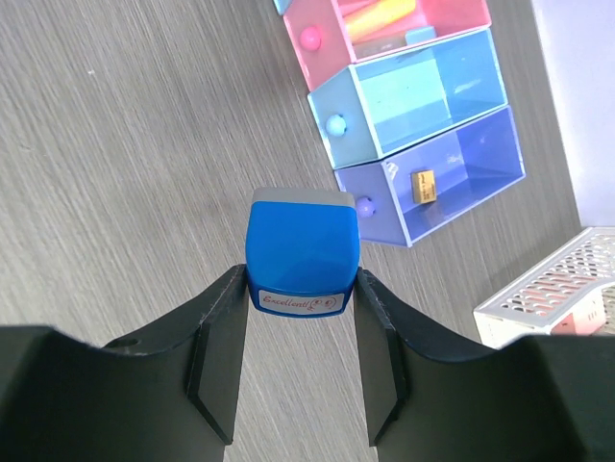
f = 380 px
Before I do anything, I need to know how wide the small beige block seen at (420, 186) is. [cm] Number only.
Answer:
2.6
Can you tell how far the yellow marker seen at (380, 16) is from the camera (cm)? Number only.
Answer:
35.6
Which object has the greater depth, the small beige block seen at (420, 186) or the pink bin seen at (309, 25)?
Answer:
small beige block
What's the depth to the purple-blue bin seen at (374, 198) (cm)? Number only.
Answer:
32.1
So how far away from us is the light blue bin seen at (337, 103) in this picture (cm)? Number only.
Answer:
31.2
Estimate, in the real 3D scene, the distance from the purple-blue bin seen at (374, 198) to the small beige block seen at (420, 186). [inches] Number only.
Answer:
3.5
